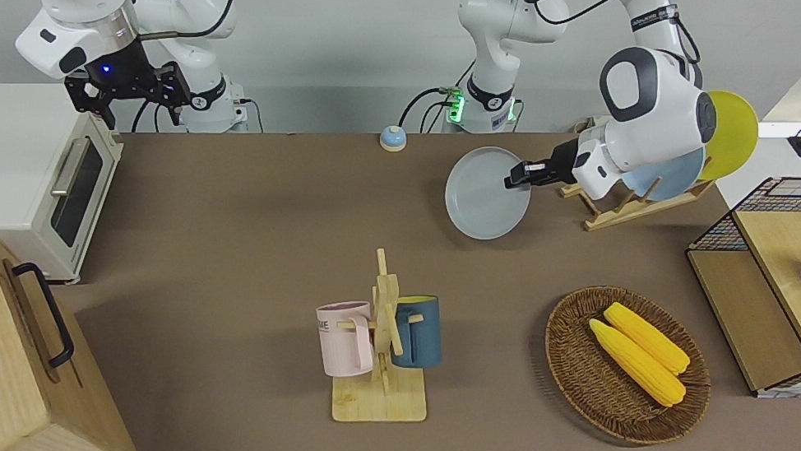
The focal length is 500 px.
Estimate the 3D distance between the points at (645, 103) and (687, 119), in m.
0.060
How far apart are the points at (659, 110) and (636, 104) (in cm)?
3.3
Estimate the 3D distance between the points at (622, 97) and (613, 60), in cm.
6.3
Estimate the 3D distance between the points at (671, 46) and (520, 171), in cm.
30.4
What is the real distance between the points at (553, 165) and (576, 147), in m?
0.047
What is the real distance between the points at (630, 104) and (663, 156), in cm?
9.3
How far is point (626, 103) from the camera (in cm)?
75.2
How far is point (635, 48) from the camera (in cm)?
75.5
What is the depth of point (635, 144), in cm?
76.0
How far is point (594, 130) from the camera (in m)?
0.819
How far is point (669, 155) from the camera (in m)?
0.747
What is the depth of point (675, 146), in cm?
72.8
